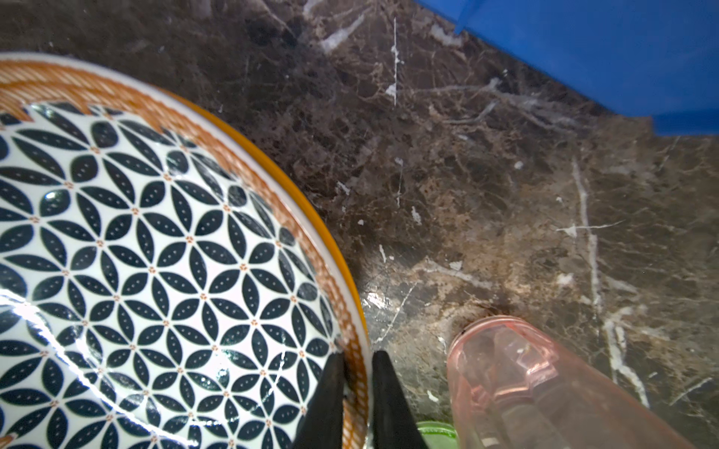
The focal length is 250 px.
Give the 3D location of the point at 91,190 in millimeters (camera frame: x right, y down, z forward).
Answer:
(-114, -13, 107)

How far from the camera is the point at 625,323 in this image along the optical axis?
5.80 inches

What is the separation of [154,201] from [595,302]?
0.766 ft

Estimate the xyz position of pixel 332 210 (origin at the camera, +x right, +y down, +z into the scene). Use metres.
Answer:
(-0.015, -0.006, 0.138)

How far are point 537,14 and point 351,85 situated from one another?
75mm

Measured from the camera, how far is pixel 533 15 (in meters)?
0.083

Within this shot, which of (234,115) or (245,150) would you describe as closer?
(245,150)

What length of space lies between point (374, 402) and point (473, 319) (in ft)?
0.319

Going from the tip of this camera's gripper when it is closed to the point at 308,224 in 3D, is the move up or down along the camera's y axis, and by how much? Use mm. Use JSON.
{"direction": "up", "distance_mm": 50}

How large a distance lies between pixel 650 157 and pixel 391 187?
0.426 feet

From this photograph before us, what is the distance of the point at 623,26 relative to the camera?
2.78 inches

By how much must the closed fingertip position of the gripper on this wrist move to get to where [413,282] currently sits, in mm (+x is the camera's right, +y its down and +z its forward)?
(32, -18, 52)

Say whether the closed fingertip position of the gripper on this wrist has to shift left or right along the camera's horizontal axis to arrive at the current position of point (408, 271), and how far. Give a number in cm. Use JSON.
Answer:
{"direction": "right", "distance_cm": 2.9}

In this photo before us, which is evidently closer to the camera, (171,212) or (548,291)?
(171,212)

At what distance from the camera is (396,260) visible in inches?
5.64

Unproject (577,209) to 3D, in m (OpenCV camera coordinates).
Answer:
(0.116, -0.007, 0.133)

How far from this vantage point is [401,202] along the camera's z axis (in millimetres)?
136

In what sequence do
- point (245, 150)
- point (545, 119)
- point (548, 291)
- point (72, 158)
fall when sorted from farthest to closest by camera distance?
point (548, 291), point (545, 119), point (72, 158), point (245, 150)

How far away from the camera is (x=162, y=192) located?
10.5cm

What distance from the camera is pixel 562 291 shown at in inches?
5.68

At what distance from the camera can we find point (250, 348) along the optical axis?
0.123m

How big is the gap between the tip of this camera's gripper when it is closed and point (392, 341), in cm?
6.7

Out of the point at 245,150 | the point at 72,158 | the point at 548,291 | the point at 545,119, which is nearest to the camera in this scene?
the point at 245,150

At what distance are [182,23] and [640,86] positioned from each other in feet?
0.634

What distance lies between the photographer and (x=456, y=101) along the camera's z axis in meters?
0.123

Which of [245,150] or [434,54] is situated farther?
[434,54]

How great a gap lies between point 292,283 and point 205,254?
43 millimetres
